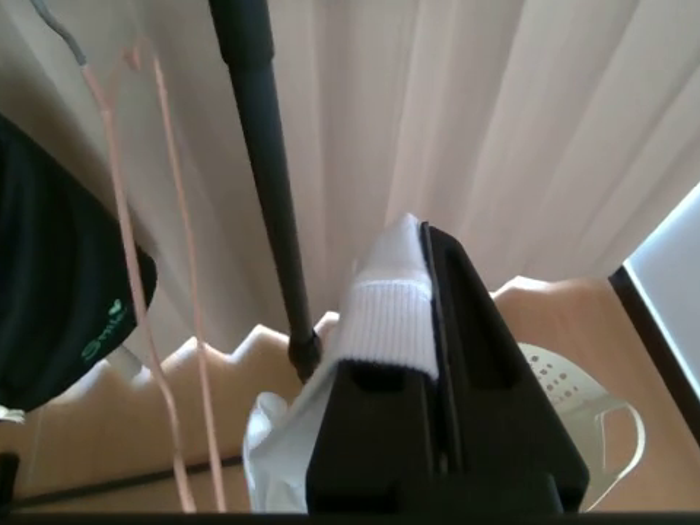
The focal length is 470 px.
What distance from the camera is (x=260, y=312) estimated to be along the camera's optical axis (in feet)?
4.11

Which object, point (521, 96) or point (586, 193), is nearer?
point (521, 96)

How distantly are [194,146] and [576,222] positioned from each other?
88.3 centimetres

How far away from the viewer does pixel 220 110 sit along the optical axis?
712mm

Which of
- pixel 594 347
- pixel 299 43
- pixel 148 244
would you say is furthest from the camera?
pixel 594 347

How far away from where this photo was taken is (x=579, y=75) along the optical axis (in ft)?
2.49

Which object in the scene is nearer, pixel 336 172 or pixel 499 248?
pixel 336 172

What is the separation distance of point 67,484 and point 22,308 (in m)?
0.86

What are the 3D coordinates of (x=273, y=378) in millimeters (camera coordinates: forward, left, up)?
(1281, 204, -312)

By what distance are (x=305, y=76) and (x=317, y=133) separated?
112mm

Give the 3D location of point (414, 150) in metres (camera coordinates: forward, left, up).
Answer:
(0.842, -0.117, 0.200)

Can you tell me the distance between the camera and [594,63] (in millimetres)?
742

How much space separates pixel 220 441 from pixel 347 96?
89.5 cm

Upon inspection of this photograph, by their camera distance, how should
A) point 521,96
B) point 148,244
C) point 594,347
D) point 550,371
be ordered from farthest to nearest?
point 594,347
point 550,371
point 148,244
point 521,96

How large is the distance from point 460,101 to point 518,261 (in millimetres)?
611

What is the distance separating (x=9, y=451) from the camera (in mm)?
1157

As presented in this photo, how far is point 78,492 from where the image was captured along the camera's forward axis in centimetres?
111.6

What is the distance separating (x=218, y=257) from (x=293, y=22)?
0.54m

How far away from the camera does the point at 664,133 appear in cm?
90.2

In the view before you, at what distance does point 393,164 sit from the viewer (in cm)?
85.1

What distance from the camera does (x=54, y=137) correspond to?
26.42 inches

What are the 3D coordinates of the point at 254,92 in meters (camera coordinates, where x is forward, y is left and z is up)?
(0.224, 0.045, 0.080)
